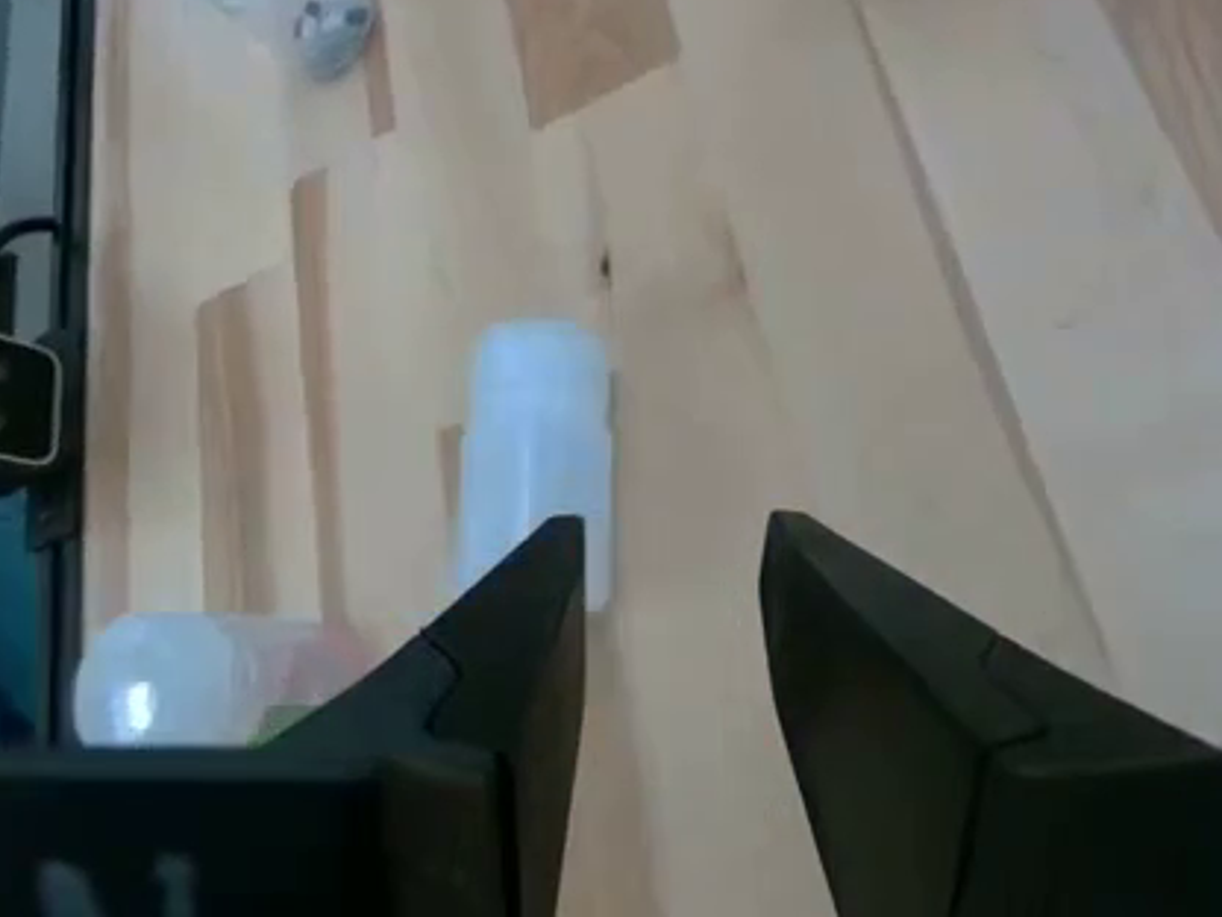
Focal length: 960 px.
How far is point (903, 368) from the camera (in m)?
0.197
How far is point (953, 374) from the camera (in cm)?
19.2
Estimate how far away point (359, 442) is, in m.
0.263
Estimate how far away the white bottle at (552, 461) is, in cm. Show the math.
Physical size: about 3.6 cm
Edges: (461, 454), (613, 467)
Apparent size = sqrt((613 - 461)^2 + (467 - 454)^2) = 153 px
Distance from the camera = focal length * physical size / apparent size = 960 * 3.6 / 153 = 22.6 cm
